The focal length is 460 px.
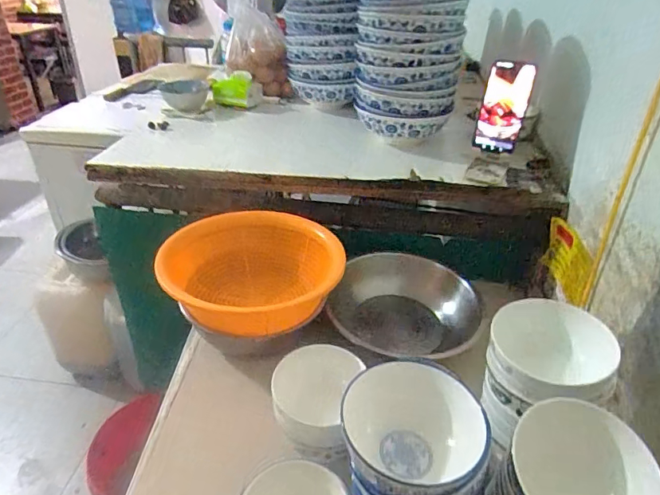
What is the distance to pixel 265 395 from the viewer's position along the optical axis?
0.68 meters

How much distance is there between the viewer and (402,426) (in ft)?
1.48

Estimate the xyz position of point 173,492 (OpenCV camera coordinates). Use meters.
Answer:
(-0.198, 0.308, 0.575)

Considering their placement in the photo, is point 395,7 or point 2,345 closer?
point 395,7

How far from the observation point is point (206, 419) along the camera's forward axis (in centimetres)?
65.3

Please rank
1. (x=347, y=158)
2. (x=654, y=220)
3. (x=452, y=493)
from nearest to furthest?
(x=452, y=493), (x=654, y=220), (x=347, y=158)

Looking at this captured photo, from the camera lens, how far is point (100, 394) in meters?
1.61

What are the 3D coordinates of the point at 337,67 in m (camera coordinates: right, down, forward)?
(0.018, -0.424, 1.072)

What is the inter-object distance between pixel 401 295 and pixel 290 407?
381 mm

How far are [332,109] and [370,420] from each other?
0.87 meters

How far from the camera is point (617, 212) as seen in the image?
25.42 inches

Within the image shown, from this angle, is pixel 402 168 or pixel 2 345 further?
pixel 2 345

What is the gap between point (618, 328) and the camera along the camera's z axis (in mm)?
624

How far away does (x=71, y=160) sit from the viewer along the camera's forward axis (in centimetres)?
147.9

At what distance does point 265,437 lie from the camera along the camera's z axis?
2.085 feet

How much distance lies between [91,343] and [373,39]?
4.684 ft

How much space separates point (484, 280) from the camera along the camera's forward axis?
948 millimetres

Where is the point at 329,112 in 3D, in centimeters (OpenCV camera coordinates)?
(-0.1, -34.6, 117.0)

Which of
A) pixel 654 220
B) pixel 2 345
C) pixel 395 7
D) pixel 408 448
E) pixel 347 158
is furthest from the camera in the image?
pixel 2 345

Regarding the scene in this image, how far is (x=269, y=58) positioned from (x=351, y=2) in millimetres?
316

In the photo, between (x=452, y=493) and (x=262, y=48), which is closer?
(x=452, y=493)

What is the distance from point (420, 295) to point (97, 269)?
3.613 ft

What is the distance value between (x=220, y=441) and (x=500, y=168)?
662 mm
